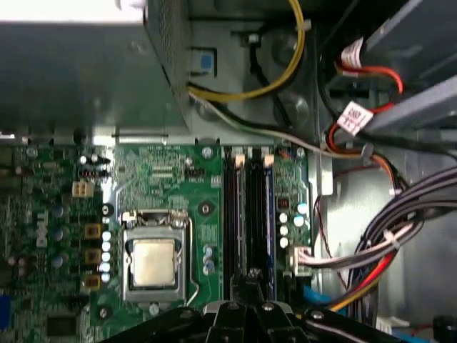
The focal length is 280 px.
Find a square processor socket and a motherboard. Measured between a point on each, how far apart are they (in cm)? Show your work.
Square processor socket: at (153, 255), depth ≈ 20.6 cm
Motherboard: at (119, 235), depth ≈ 21.0 cm
Difference across the image ≈ 2.9 cm
Depth difference = 21.0 - 20.6 = 0.4 cm
Total distance = √(difference across the image² + depth difference²) = √(2.9² + 0.4²) = 2.9 cm
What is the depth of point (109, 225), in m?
0.211
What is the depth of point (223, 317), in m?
0.094
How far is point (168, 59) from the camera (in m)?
0.119
